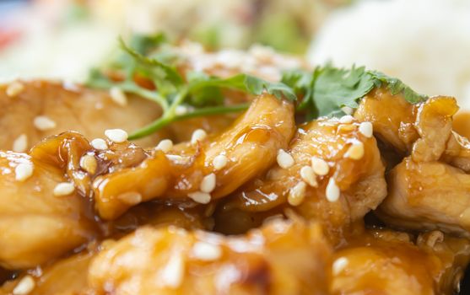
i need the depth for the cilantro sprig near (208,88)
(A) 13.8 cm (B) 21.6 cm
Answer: A
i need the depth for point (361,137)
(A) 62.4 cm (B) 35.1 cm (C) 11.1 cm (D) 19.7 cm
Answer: C
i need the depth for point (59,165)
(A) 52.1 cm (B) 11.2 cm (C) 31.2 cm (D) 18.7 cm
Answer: B
